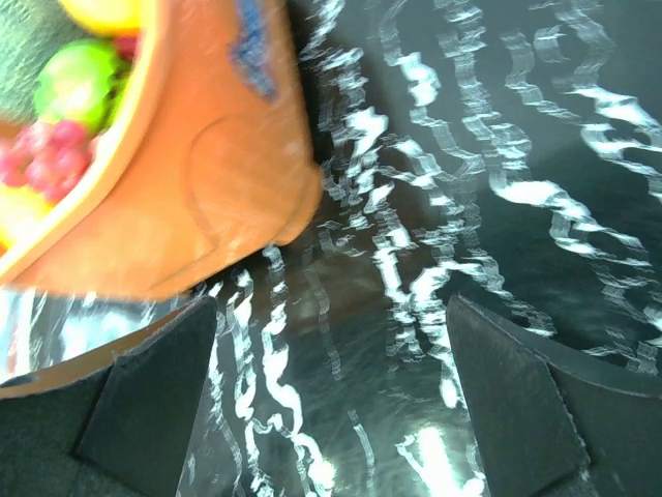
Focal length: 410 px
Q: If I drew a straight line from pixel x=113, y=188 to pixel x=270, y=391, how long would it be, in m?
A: 0.191 metres
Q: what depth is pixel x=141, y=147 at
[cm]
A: 20.3 centimetres
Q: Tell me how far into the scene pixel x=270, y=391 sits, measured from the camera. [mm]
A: 318 millimetres
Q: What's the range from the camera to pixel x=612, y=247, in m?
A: 0.207 metres
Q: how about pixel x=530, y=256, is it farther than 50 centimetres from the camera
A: no
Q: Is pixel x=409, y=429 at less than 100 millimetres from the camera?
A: no
